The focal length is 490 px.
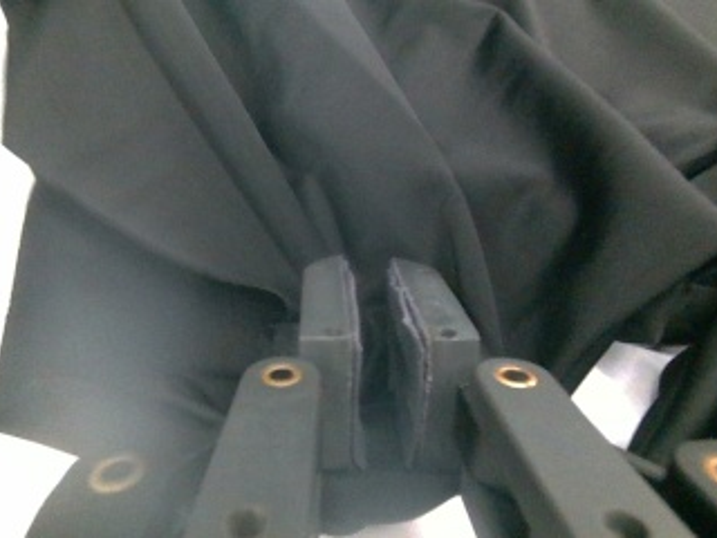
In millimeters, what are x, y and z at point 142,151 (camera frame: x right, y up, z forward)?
(-48, 26, 105)

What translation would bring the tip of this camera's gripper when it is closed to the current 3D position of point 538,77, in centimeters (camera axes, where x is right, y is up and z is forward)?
(4.8, 6.1, 2.3)

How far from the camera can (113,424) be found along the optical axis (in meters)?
0.09

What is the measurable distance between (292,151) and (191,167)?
2.3 centimetres

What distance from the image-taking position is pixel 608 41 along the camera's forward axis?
17.9cm

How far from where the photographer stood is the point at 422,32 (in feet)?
0.54

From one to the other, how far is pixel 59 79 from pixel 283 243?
63 millimetres

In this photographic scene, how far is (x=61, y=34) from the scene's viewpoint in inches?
4.14

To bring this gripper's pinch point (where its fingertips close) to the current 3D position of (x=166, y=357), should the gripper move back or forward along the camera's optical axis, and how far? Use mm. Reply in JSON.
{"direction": "back", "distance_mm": 21}

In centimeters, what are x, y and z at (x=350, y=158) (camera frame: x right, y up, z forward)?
(-0.2, 2.4, 10.6)

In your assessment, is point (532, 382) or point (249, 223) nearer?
point (532, 382)

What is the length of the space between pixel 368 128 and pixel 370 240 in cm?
2.5

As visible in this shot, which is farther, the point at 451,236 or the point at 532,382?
the point at 451,236

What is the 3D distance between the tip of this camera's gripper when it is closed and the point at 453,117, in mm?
63

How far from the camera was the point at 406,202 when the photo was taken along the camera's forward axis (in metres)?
0.11

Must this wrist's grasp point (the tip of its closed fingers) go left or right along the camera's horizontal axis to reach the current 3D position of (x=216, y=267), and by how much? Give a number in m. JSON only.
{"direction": "left", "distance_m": 0.030}

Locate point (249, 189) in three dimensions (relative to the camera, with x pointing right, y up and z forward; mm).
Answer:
(-24, 18, 107)

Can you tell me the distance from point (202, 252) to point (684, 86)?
169 millimetres

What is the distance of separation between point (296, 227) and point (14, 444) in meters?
0.07

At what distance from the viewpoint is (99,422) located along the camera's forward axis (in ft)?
0.28

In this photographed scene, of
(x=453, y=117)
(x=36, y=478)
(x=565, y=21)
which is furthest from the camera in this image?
(x=565, y=21)

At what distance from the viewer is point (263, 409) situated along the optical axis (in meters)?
0.06

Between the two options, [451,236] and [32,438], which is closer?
[32,438]

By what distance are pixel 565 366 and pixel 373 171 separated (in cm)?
5.6

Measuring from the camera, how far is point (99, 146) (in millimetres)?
103

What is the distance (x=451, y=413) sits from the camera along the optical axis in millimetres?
75

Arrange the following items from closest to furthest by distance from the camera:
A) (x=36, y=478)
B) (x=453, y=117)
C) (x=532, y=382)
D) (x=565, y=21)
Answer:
(x=532, y=382) < (x=36, y=478) < (x=453, y=117) < (x=565, y=21)
